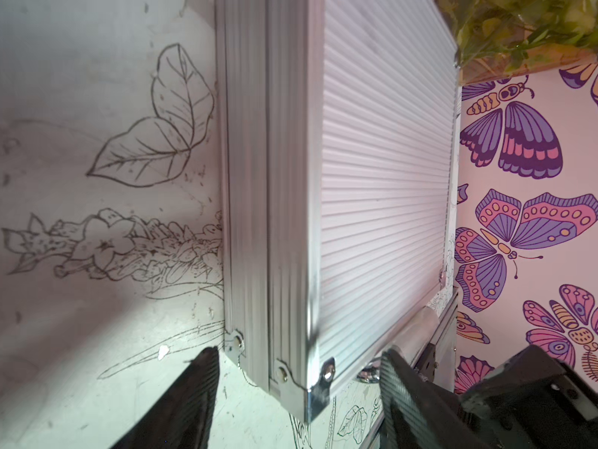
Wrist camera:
Operator: Compute the depth of the spot at x=526, y=174 in camera coordinates. In centimeters, please.
Robot: 46.5 cm
Operator: How far does the camera sit from the spot at x=80, y=418, in centimeters?
Robot: 9.9 cm
Operator: how far away is the spot at x=471, y=103 from the spot at x=80, y=418
In centimeters, please.
Robot: 66.4 cm
Operator: How far are the spot at x=112, y=45 and the spot at x=583, y=57 from each other, in centimeters?
Robot: 46.4 cm
Operator: Of the spot at x=259, y=317 and the spot at x=471, y=103, which one is farther from the camera?
Robot: the spot at x=471, y=103
Operator: For this image, determine the depth of the spot at x=583, y=57. In centimeters, please.
Robot: 28.7 cm
Operator: Estimate the real-world distance between the spot at x=148, y=59 and the spot at x=259, y=317. In centimeters, please.
Robot: 11.0 cm
